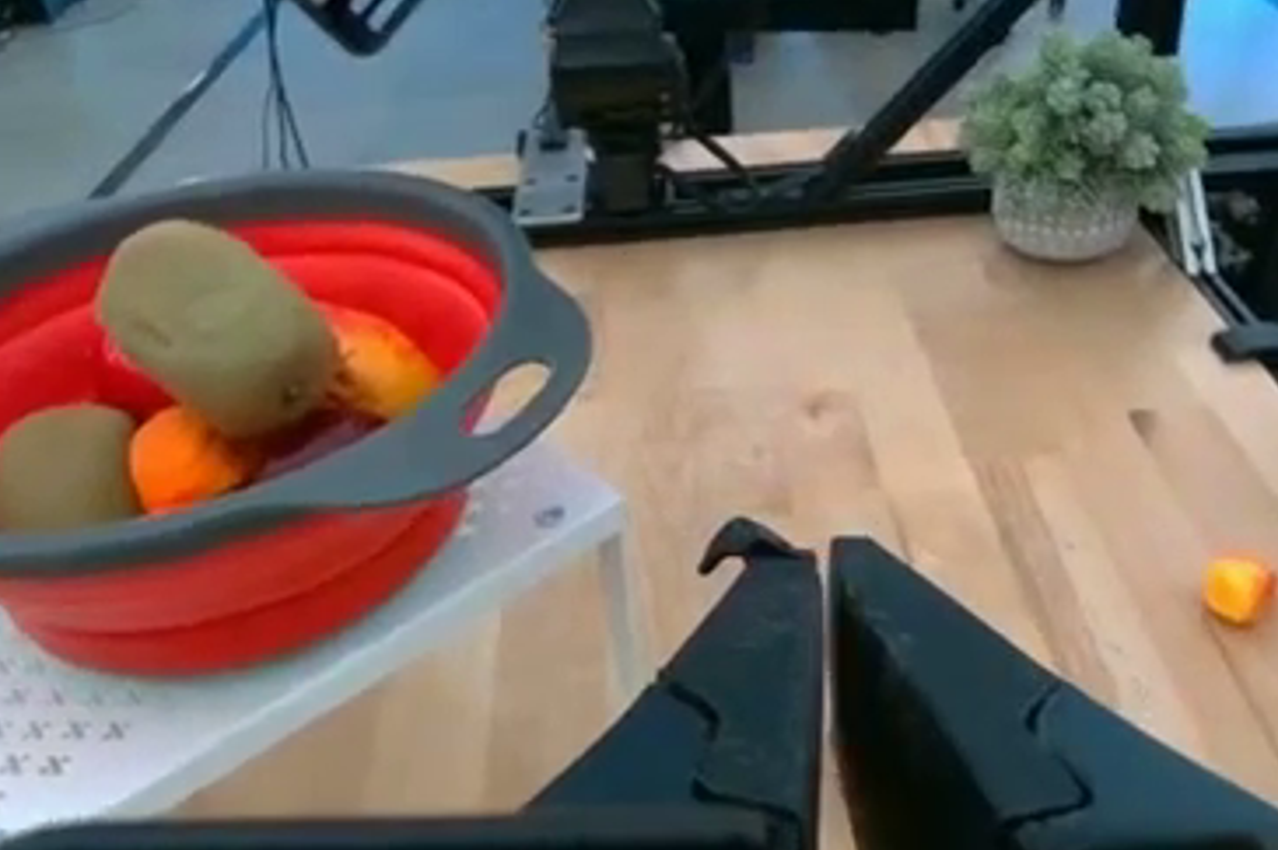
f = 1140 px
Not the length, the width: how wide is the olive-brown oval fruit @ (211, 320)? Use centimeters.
4.2
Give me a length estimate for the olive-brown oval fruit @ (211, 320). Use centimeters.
6.9
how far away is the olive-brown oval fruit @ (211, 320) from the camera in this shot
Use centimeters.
29.7
